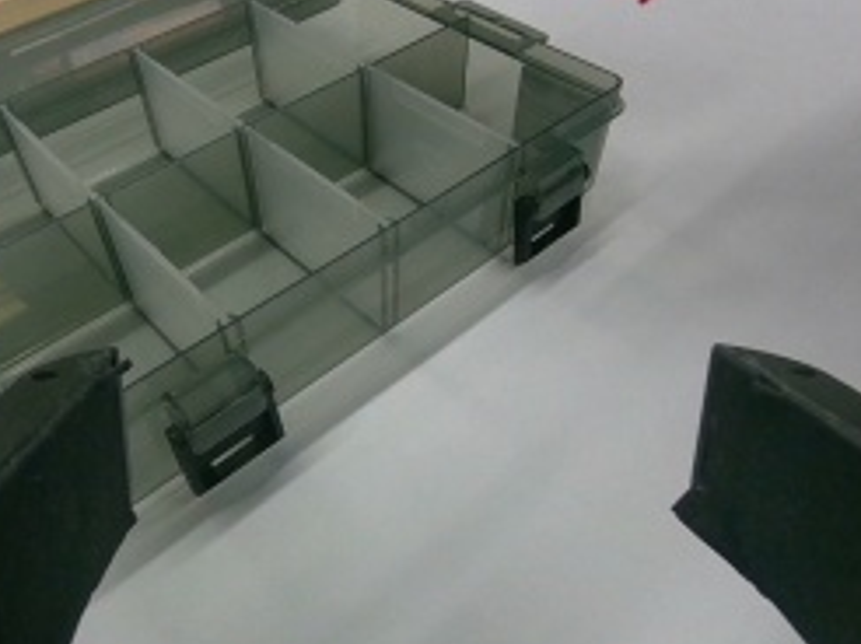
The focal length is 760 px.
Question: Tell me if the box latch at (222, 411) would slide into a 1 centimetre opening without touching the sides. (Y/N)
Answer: N

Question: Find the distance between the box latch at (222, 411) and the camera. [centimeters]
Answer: 17.3 centimetres

